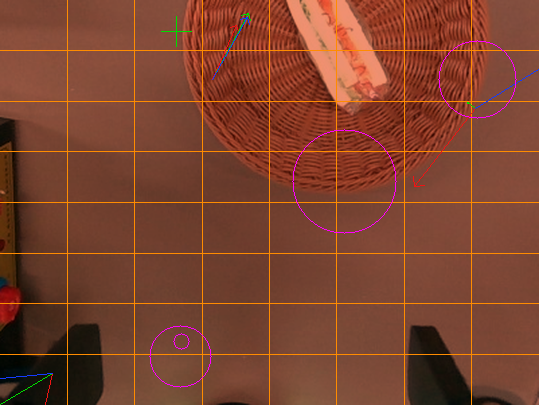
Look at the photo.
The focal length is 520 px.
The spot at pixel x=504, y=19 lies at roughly 515 mm from the camera.
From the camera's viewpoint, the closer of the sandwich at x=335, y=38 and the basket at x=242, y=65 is the sandwich.
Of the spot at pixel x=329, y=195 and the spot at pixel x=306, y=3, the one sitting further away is the spot at pixel x=329, y=195.
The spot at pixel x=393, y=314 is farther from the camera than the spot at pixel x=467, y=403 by 557 mm.
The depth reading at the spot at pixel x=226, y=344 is 706 mm.
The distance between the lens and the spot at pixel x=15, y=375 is 710 mm.
